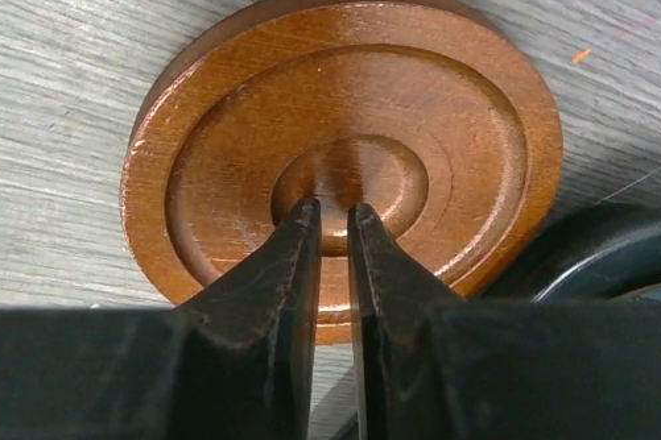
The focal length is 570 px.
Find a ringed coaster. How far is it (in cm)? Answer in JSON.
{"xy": [355, 95], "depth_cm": 12.6}
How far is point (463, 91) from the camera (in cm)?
12.9
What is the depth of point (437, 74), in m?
0.126
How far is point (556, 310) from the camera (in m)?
0.034
